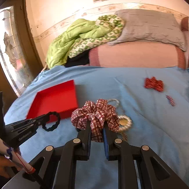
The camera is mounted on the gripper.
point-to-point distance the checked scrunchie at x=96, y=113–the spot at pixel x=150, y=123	18 centimeters
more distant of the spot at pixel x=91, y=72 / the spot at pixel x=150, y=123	the spot at pixel x=91, y=72
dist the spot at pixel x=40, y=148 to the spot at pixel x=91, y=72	52 centimeters
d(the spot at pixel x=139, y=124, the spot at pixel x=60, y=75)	60 centimeters
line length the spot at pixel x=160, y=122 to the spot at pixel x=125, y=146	22 centimeters
